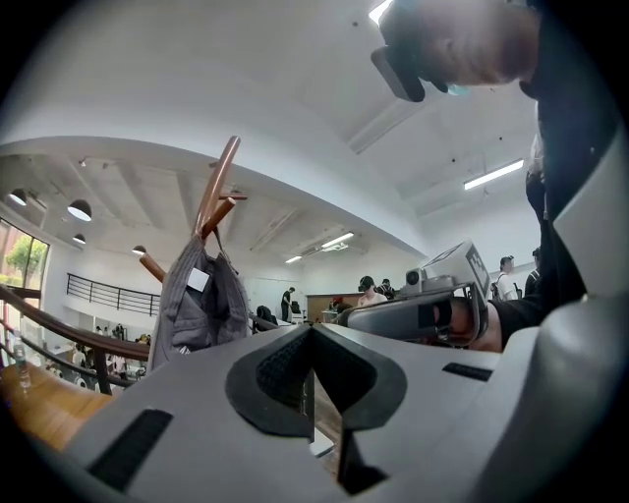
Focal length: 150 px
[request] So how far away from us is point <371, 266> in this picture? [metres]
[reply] The distance between the lens and point <371, 266> is 4.416 metres.
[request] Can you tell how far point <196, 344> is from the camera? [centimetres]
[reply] Looking through the camera, point <196, 344> is about 17.7 centimetres away.
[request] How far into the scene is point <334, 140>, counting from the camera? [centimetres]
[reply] The distance from the camera to point <334, 140> is 179.1 centimetres.
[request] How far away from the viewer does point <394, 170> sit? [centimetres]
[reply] The distance from the camera to point <394, 170> is 237.2 centimetres.
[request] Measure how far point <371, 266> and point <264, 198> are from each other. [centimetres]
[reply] The distance of point <371, 266> from point <264, 198> is about 359.1 centimetres.
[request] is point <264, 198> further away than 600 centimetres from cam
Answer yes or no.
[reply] No.
